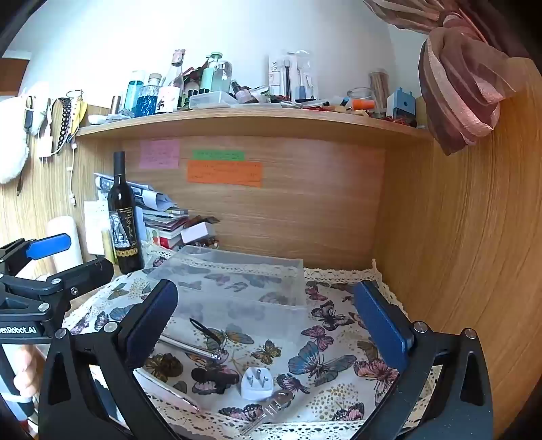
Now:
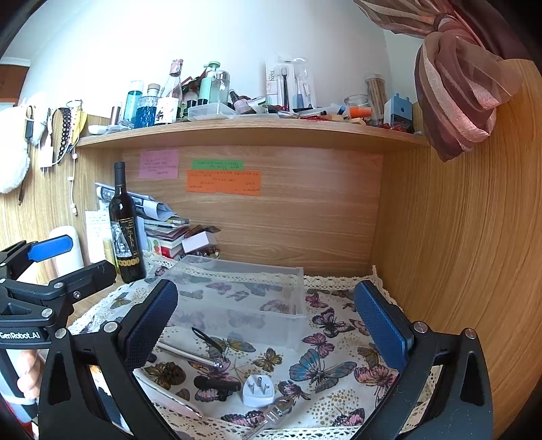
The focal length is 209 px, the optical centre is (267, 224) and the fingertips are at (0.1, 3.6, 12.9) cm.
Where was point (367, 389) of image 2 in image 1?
[366, 383]
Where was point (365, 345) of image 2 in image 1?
[365, 338]
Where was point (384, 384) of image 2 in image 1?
[384, 379]
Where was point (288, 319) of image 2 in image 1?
[287, 310]
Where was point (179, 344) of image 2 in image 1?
[177, 335]
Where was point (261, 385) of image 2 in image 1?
[259, 378]
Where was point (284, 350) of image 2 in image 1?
[283, 343]
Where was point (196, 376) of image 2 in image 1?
[194, 368]
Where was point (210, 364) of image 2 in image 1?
[208, 355]
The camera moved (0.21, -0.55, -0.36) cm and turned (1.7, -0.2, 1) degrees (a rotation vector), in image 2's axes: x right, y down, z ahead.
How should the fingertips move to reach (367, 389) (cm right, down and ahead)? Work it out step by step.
Match in image 1: (366, 383)
Lens distortion: too large to triangulate
Depth ≈ 17.7 cm
Right of the camera ≈ 12.5 cm
Down from the camera ≈ 20.6 cm
From the fingertips = (right, down, depth) - fingertips = (12.5, 20.6, 17.7) - (0.1, 3.6, 12.9) = (12.4, 17.0, 4.8) cm
Between the fingers? no
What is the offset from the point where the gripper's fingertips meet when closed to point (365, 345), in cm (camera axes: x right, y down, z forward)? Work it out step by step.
Match in image 1: (365, 338)
Lens distortion: too large to triangulate
Depth ≈ 26.3 cm
Right of the camera ≈ 15.5 cm
Down from the camera ≈ 19.1 cm
From the fingertips = (right, down, depth) - fingertips = (15.5, 19.1, 26.3) - (0.1, 3.6, 12.9) = (15.4, 15.5, 13.4) cm
Between the fingers? no
